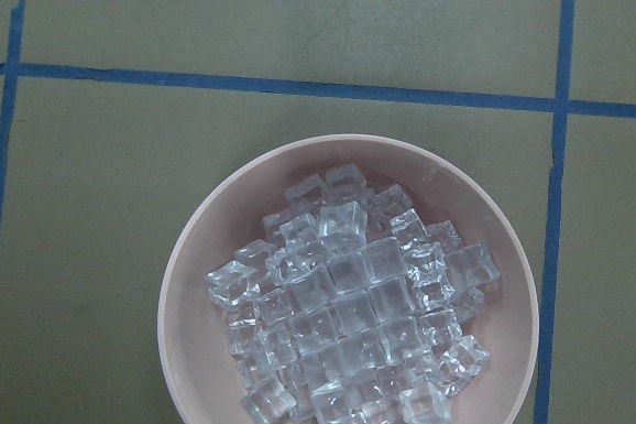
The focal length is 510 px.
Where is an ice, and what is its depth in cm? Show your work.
Location: (424, 404)
Edges: (403, 417), (446, 399)
Size in the image = √((446 − 403)² + (417 − 399)²) = 47 px
Actual size ≈ 2.9 cm
Distance = focal length × actual size / size in the image = 510 × 2.9 / 47 = 31.5 cm
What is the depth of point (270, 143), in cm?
37.0
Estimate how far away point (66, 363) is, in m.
0.367
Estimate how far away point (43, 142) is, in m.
0.372
